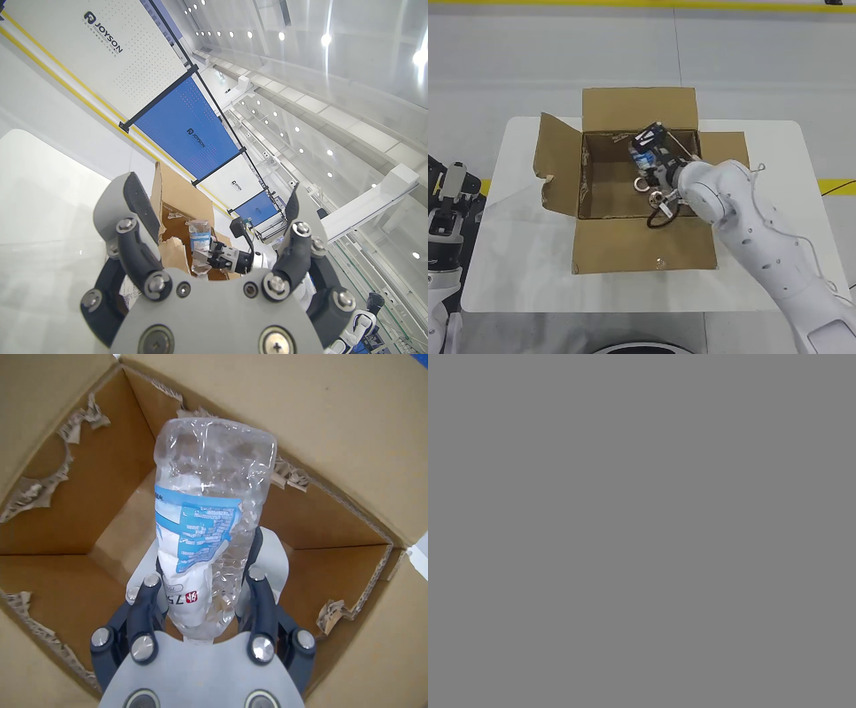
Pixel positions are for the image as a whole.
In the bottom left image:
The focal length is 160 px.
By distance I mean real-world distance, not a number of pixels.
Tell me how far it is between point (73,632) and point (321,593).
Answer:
I'd say 24.6cm.
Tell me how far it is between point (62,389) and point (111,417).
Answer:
I'd say 4.7cm.
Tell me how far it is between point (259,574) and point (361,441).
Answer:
I'd say 13.1cm.
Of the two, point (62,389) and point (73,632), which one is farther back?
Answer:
Looks like point (73,632).
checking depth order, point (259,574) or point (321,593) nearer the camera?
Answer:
Should be point (259,574).
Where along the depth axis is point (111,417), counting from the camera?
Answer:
Depth: 16.6cm.
